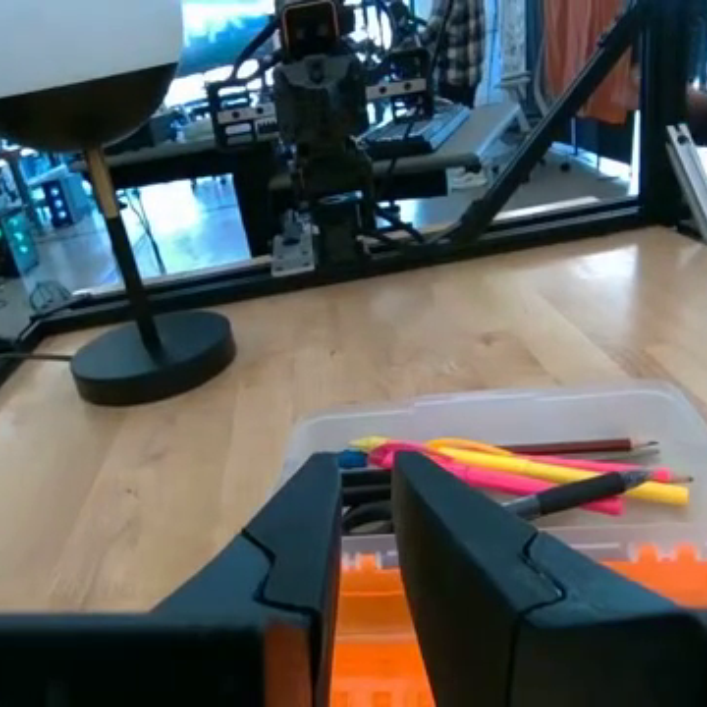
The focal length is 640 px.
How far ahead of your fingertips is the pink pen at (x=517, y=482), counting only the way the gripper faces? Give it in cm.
18.9 cm
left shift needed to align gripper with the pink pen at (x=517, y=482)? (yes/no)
no
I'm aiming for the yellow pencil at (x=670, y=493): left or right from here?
right
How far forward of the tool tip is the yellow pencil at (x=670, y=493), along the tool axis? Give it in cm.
17.2 cm
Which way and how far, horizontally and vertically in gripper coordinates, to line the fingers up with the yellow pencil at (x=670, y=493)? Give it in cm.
right by 16.9 cm and down by 11.1 cm
